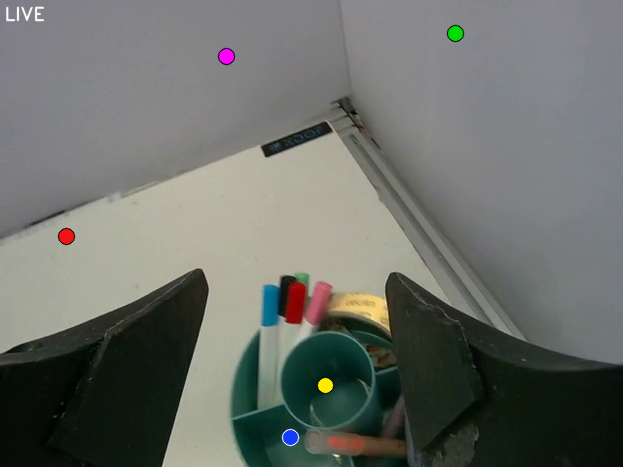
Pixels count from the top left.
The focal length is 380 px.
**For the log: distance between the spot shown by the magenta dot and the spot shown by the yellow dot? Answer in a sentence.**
The spot shown by the magenta dot and the spot shown by the yellow dot are 45.2 cm apart.

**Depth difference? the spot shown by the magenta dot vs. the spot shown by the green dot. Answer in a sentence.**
The camera's distance to the spot shown by the magenta dot is greater than its distance to the spot shown by the green dot by 22.1 cm.

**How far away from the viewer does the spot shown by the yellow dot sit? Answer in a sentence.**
The spot shown by the yellow dot appears at a camera distance of 32.0 cm.

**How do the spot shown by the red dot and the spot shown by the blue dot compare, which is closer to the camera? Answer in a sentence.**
From the camera's viewpoint, the closer of the spot shown by the red dot and the spot shown by the blue dot is the spot shown by the blue dot.

